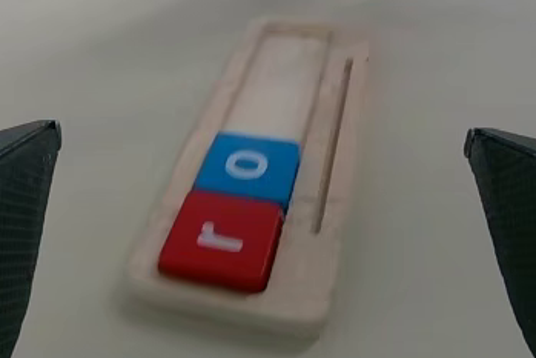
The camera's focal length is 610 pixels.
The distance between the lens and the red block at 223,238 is 17 centimeters.
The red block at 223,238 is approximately 3 centimeters in width.
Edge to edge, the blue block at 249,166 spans 3 centimeters.
